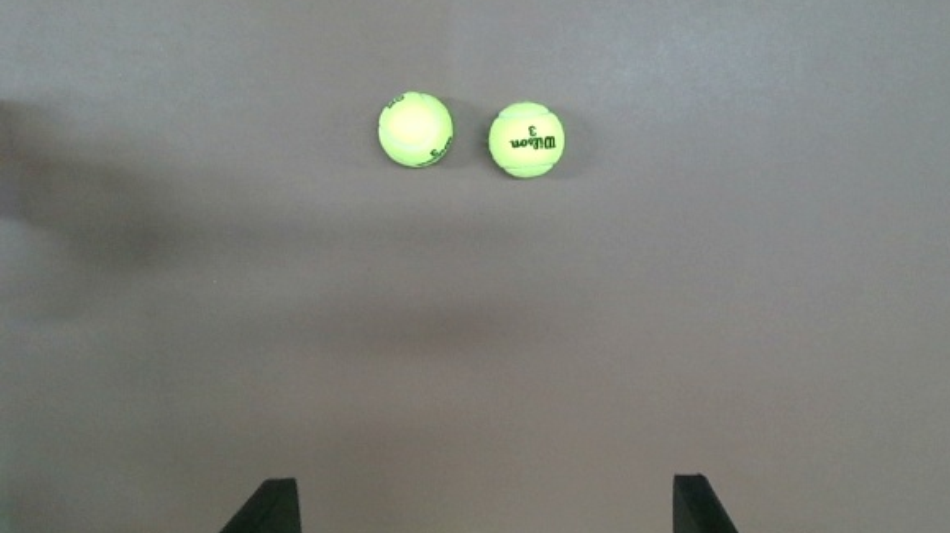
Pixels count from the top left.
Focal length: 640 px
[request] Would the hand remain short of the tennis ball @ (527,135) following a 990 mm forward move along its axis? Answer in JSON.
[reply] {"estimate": false}
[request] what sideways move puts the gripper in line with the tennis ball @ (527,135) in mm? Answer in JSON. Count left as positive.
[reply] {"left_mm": -14}
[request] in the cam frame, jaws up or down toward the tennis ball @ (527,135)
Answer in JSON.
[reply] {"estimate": "up"}
